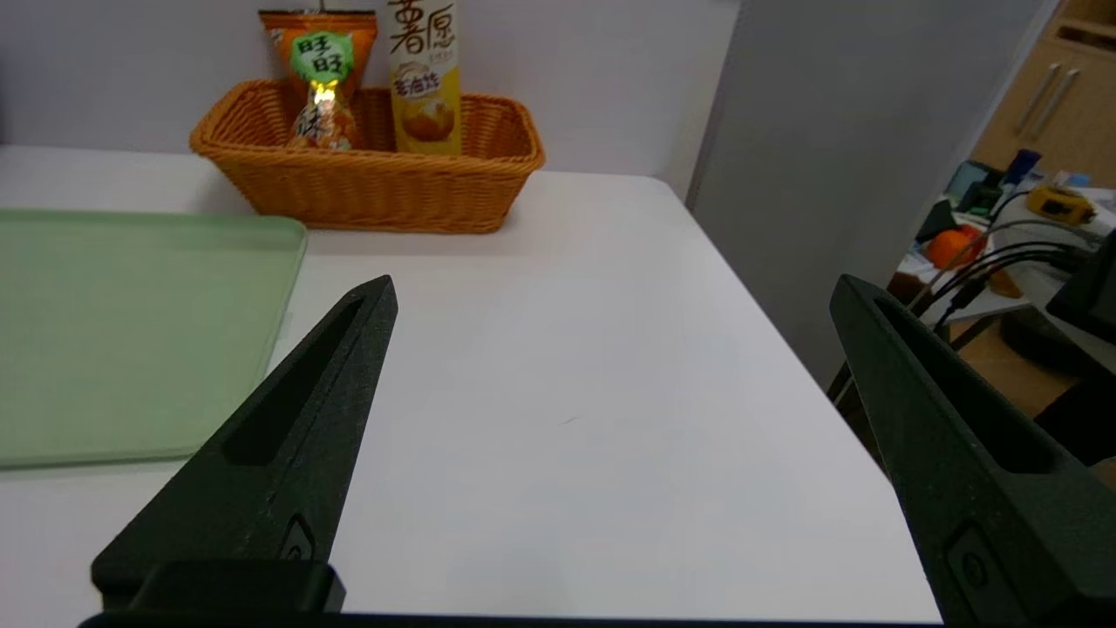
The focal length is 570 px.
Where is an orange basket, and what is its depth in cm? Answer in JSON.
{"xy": [385, 190], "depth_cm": 49.4}
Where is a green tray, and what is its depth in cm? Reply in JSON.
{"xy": [145, 295], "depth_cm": 41.4}
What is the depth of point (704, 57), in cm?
65.3
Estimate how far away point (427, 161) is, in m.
0.469
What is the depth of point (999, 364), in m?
1.867
